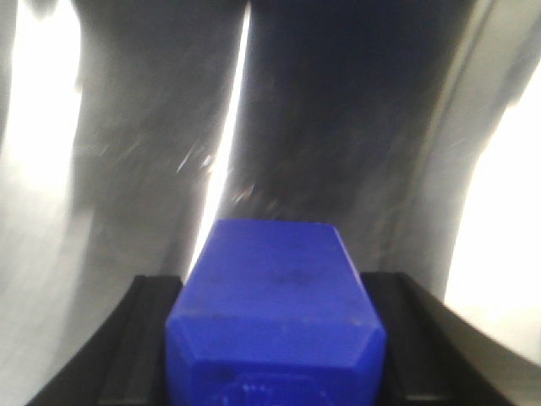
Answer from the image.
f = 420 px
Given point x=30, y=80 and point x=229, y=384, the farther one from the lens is point x=30, y=80.
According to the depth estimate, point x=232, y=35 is 28cm from the camera.
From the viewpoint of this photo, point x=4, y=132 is 27cm away.
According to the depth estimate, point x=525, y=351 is 21cm from the camera.
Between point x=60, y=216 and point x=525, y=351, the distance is 26cm.
